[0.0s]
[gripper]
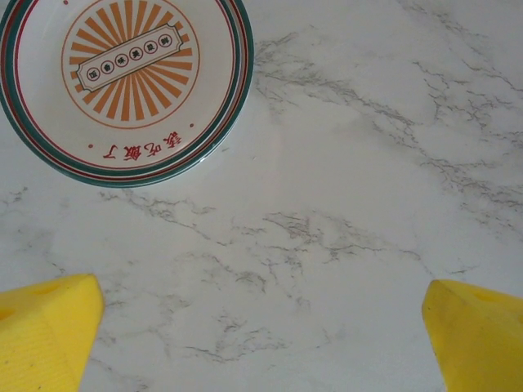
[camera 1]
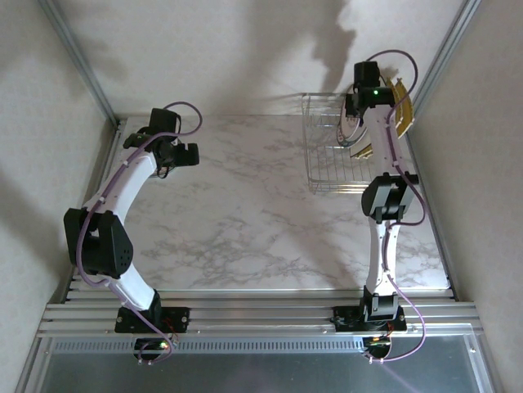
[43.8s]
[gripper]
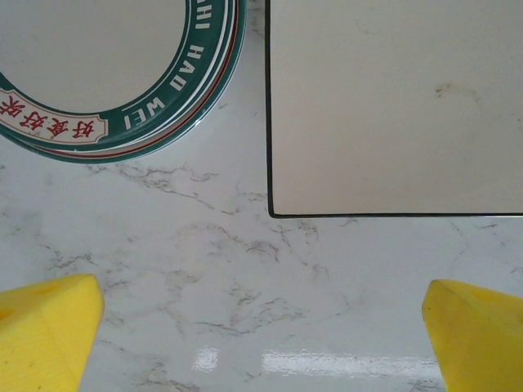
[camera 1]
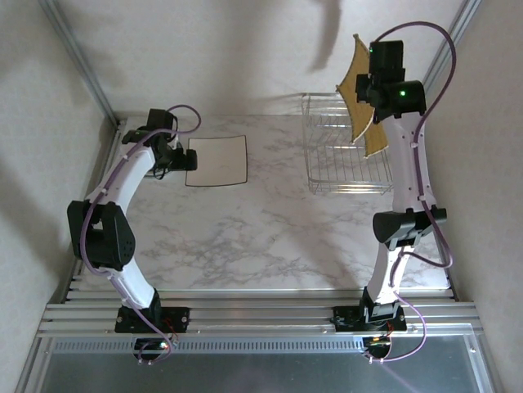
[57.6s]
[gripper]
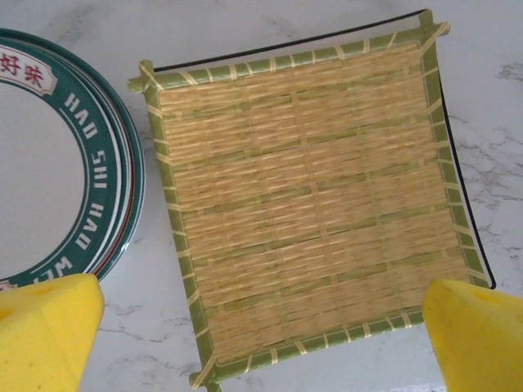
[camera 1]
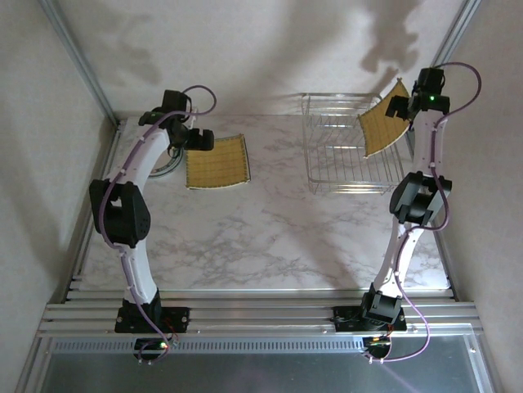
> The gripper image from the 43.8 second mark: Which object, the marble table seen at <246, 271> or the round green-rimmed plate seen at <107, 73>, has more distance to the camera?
The marble table.
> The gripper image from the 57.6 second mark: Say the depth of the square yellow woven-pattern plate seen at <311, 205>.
0.235 m.
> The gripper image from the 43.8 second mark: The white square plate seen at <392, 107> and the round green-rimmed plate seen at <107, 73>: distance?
0.198 m.
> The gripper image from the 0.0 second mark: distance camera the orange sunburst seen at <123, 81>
0.253 m.
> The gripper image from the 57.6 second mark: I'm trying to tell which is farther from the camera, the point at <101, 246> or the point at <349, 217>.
The point at <349, 217>.
